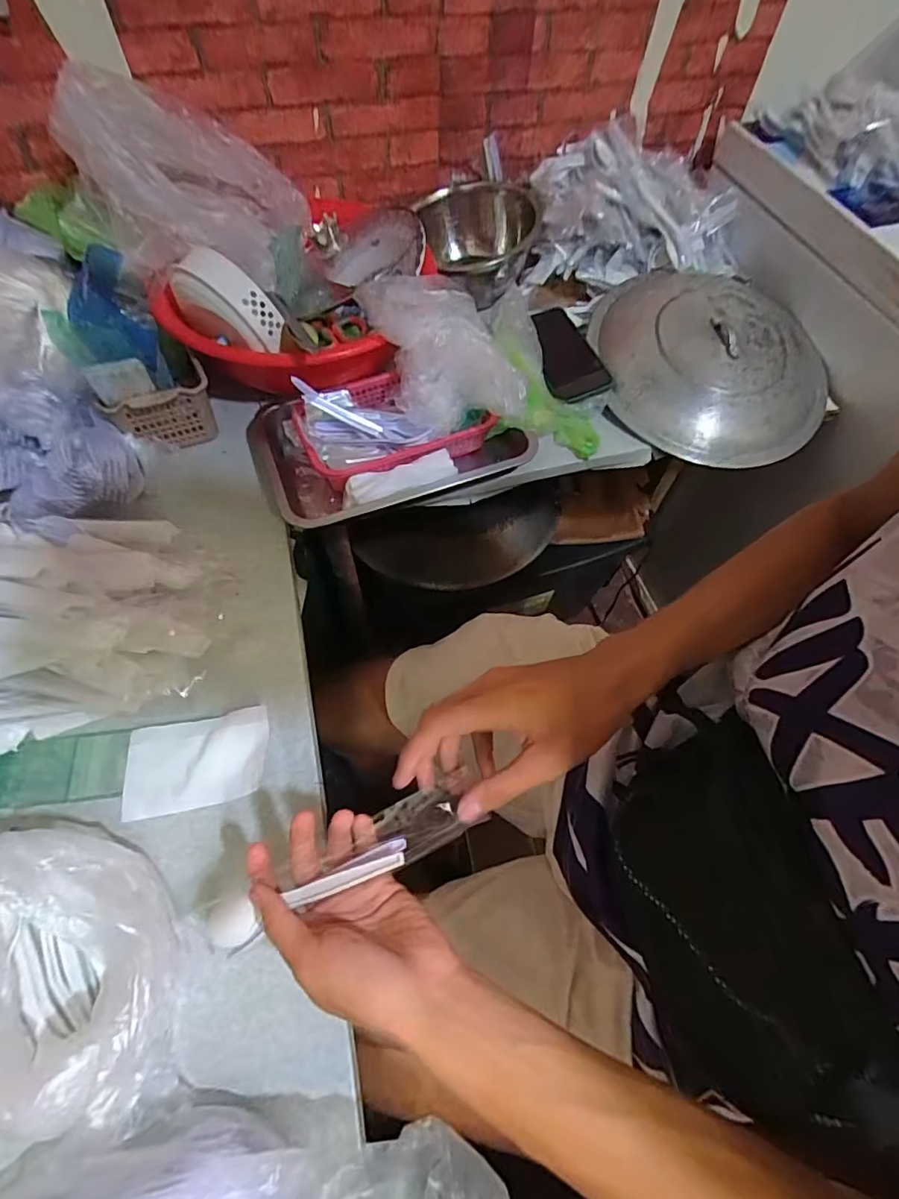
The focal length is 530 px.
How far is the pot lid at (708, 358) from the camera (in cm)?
70.9
